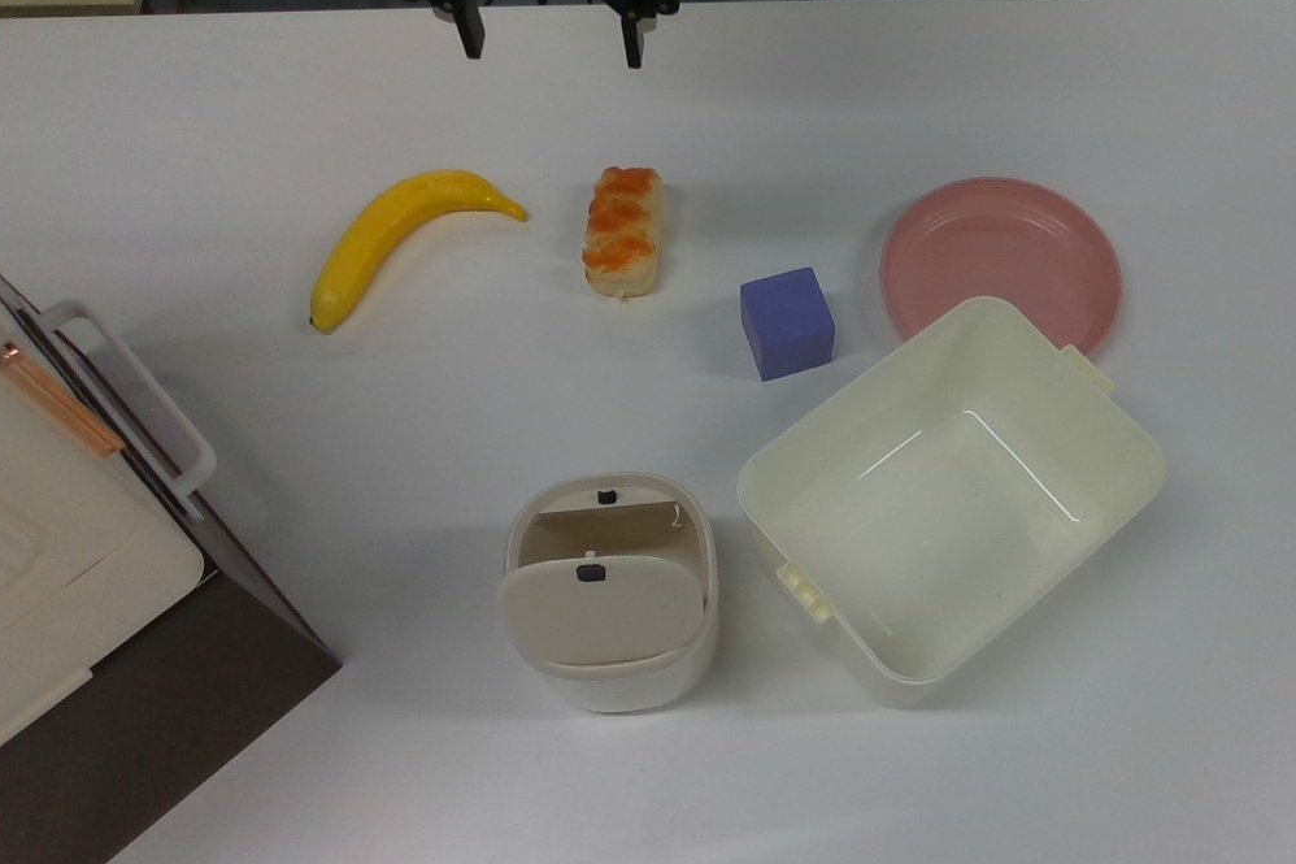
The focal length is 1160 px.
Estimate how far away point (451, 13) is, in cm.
64.2
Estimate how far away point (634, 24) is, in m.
0.64
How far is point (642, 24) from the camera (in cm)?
64.1
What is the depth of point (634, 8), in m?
0.62
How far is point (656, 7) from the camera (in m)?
0.62
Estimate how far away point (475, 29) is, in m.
0.66
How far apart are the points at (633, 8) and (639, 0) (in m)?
0.006
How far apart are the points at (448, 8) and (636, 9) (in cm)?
10.4
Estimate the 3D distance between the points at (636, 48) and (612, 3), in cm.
4.1
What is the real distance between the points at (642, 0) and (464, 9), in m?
0.10
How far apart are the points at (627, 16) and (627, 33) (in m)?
0.01
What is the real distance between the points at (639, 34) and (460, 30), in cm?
10.0
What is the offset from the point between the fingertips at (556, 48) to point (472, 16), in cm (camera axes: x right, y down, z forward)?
-4.3, -1.1, -2.1
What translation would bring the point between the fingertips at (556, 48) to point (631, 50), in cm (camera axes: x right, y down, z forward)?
4.6, 0.7, -1.8
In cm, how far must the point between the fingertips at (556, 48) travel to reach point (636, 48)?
5.0
